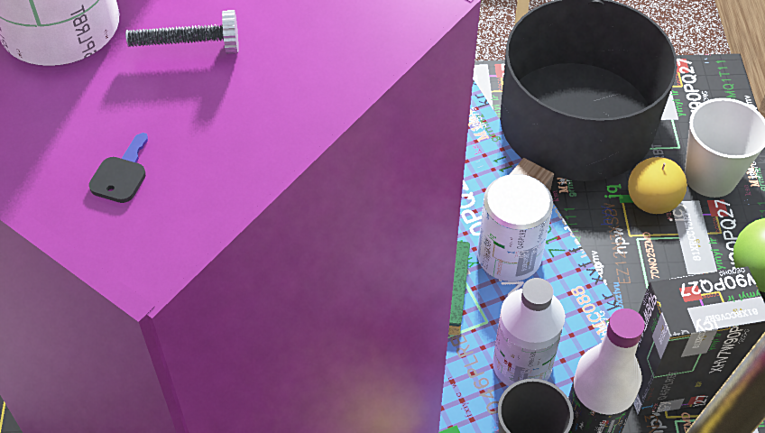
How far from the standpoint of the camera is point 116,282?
0.548m

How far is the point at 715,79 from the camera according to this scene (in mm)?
1450

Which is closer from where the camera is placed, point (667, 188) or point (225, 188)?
point (225, 188)

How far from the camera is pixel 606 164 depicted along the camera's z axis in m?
1.330

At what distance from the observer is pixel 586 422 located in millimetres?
1071

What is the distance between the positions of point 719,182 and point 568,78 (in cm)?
24.7

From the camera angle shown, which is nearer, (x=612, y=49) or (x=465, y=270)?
(x=465, y=270)

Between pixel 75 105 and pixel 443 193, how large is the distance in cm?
27.5

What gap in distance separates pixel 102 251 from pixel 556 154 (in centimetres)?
84.3

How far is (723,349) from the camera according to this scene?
42.50 inches

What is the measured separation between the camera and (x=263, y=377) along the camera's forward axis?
0.689 meters

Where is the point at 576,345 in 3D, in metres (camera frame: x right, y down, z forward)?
(0.210, 0.141, 1.220)

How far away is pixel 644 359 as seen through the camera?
3.682 ft

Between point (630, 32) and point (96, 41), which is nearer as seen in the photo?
point (96, 41)

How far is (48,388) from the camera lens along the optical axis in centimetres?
78.6

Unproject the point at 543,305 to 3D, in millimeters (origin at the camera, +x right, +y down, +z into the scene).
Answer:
(155, 86, 1083)

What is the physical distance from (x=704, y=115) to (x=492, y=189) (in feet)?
0.971
